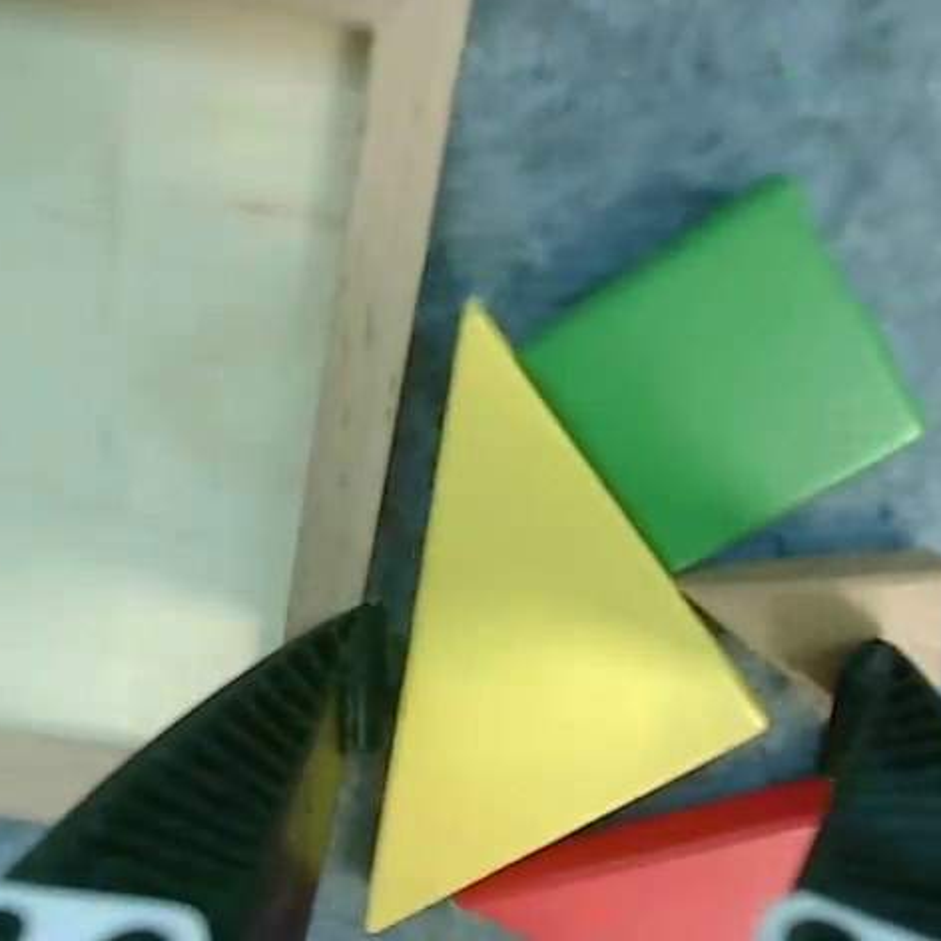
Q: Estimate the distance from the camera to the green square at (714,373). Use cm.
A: Its depth is about 10.4 centimetres.
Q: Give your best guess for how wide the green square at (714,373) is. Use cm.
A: Maybe 3.4 centimetres.
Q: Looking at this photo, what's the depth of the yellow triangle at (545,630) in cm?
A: It's roughly 11.5 centimetres from the lens.
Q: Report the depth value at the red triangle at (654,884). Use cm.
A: About 12.8 centimetres.
